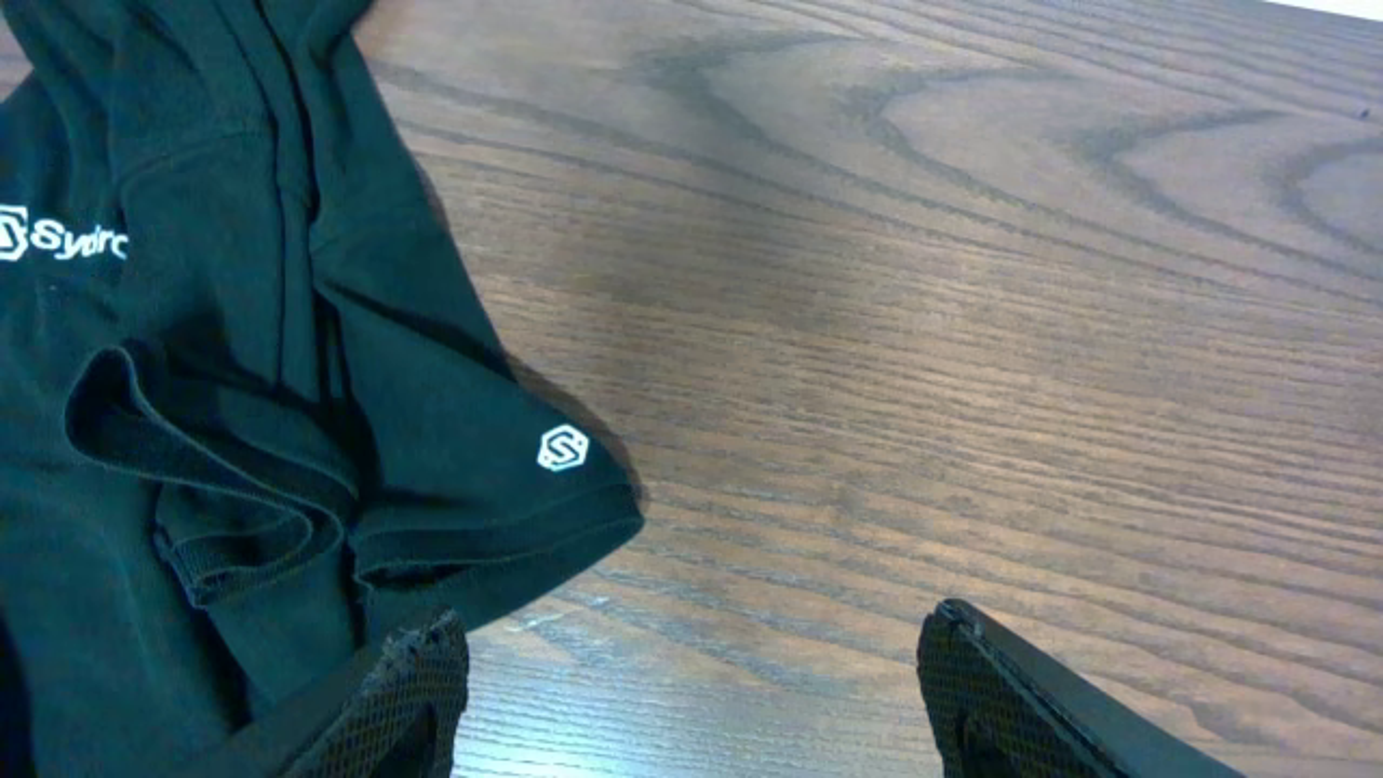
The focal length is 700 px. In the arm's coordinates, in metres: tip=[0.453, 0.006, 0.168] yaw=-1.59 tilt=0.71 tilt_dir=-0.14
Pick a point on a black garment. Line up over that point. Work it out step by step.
Black garment: pixel (290, 472)
Going straight down, the gripper lands at: (645, 594)
Gap right in the picture ≈ -0.119 m
Gap up in the picture ≈ 0.039 m
Picture right, in the arm's axes = (cos(yaw), sin(yaw)) = (cos(-1.59), sin(-1.59)) = (-0.019, -1.000)
Picture up, in the arm's axes = (-sin(yaw), cos(yaw)) = (1.000, -0.019)
Move = gap right × picture right + gap up × picture up = -0.119 × (-0.019, -1.000) + 0.039 × (1.000, -0.019) = (0.041, 0.118) m
New position = tip + move = (0.453, 0.006) + (0.041, 0.118) = (0.494, 0.124) m
Length of the move = √(0.041² + 0.118²) = 0.125 m
Lined up to begin with (within 0.02 m)? 0.125 ≥ 0.02, so no
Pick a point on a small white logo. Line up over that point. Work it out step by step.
Small white logo: pixel (565, 446)
Going straight down, the gripper lands at: (645, 594)
Gap right in the picture ≈ -0.032 m
Gap up in the picture ≈ 0.052 m
Picture right, in the arm's axes = (cos(yaw), sin(yaw)) = (cos(-1.59), sin(-1.59)) = (-0.019, -1.000)
Picture up, in the arm's axes = (-sin(yaw), cos(yaw)) = (1.000, -0.019)
Move = gap right × picture right + gap up × picture up = -0.032 × (-0.019, -1.000) + 0.052 × (1.000, -0.019) = (0.053, 0.031) m
New position = tip + move = (0.453, 0.006) + (0.053, 0.031) = (0.506, 0.037) m
Length of the move = √(0.053² + 0.031²) = 0.061 m
Lined up to begin with (within 0.02 m)? 0.061 ≥ 0.02, so no
